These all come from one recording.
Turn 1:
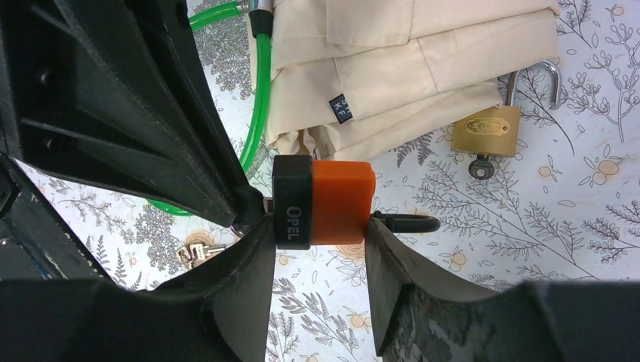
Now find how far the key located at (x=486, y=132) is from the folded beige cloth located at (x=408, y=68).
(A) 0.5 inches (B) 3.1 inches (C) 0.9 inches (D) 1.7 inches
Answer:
B
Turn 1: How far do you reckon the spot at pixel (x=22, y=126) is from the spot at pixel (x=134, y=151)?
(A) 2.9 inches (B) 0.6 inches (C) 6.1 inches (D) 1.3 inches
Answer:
D
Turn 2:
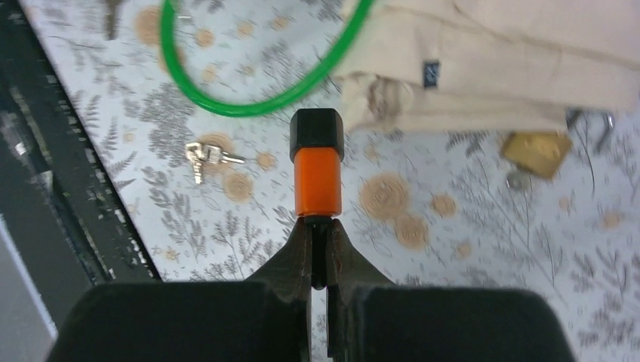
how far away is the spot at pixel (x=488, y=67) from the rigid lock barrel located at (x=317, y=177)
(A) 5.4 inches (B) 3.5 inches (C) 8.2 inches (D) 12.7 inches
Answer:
C
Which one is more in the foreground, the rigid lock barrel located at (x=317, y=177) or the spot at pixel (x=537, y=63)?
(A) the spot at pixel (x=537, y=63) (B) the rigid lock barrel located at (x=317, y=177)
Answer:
B
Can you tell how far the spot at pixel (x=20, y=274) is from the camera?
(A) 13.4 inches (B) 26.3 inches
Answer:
A
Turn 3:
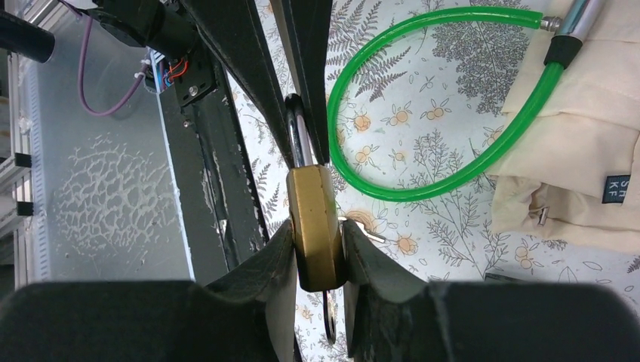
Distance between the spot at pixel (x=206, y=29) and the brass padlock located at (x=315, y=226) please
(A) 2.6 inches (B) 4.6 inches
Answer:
A
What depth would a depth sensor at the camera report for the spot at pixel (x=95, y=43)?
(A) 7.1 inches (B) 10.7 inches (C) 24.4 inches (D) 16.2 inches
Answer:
C
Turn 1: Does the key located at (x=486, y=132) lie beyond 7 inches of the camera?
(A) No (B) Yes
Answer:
B
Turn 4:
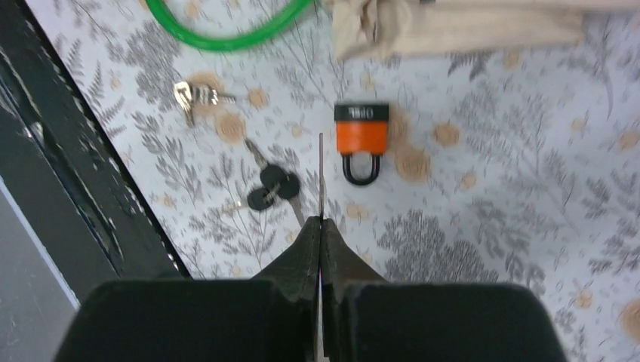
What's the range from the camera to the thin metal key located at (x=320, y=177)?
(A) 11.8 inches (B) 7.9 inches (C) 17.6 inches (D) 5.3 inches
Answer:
A
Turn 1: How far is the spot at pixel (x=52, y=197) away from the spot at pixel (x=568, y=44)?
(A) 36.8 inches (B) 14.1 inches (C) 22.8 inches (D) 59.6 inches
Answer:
C
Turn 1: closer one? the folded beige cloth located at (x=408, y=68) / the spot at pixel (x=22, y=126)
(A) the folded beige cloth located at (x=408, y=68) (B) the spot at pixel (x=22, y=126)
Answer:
B
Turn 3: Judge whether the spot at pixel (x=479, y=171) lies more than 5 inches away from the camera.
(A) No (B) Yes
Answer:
B
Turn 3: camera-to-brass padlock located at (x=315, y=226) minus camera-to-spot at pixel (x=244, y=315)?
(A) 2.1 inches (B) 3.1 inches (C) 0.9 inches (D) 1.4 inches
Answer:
A
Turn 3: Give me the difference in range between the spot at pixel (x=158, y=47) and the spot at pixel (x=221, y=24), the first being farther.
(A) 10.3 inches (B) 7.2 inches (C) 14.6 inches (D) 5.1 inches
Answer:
C
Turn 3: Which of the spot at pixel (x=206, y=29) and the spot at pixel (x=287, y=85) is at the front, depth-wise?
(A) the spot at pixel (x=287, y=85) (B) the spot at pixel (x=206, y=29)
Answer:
B
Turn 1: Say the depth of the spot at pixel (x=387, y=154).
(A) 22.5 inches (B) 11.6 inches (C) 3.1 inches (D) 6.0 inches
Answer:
B
